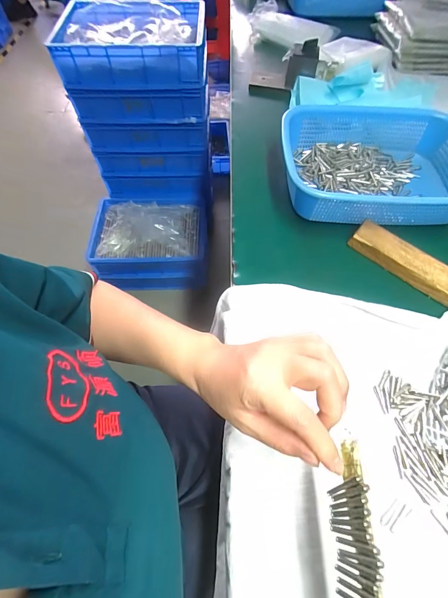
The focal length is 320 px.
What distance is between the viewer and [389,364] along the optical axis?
36.2 centimetres

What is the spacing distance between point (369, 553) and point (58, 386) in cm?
22.1

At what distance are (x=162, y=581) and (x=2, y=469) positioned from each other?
124 mm

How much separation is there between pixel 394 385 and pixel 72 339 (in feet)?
1.067

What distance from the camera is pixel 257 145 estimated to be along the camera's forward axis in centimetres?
54.5

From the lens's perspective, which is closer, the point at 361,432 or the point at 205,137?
the point at 361,432

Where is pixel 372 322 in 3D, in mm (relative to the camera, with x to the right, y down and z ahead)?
(180, 27, 385)

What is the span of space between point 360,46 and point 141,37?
602 millimetres

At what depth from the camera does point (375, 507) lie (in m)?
0.305

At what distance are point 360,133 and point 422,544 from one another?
21.54 inches

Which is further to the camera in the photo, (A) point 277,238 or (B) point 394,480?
(A) point 277,238

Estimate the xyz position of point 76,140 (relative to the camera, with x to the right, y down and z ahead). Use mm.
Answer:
(-796, -863, 1682)

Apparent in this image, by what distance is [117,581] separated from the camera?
0.193 metres

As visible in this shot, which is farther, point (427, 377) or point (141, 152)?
point (141, 152)

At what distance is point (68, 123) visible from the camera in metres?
1.816

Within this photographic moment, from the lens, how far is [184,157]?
108.5cm

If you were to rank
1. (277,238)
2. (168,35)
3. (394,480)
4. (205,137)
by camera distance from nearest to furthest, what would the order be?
(394,480) → (277,238) → (168,35) → (205,137)

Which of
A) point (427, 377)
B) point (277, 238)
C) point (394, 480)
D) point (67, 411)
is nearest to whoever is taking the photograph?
point (67, 411)

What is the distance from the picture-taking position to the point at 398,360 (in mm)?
363

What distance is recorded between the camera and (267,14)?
27.47 inches

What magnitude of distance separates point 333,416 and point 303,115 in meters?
0.453

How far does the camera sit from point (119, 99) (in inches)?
35.98

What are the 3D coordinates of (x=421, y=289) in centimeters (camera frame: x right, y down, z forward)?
(25.5, -1.4, 40.6)
